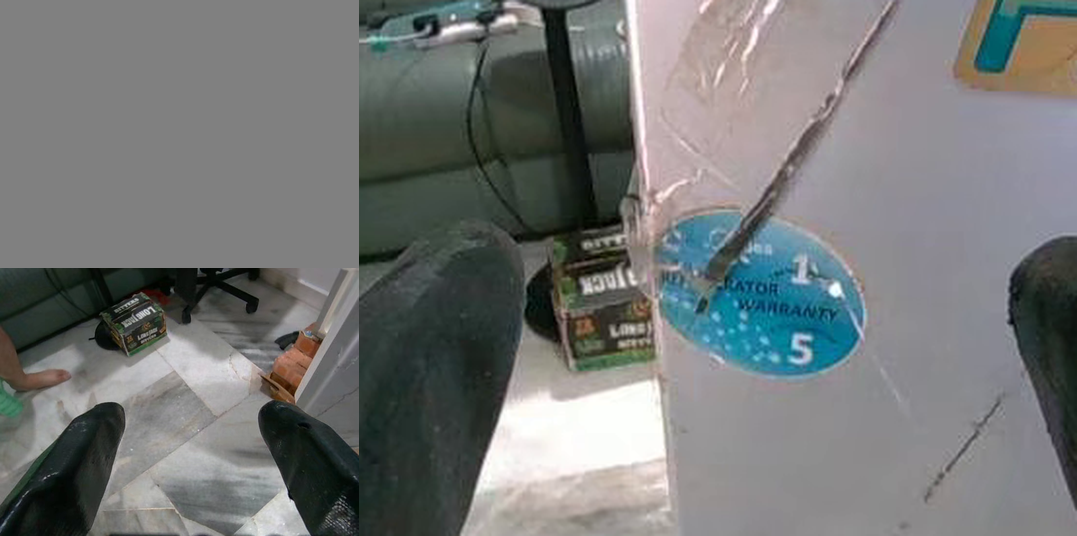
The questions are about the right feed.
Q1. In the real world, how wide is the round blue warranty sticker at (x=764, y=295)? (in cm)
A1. 7.4

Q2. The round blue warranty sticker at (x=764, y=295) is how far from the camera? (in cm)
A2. 28.3

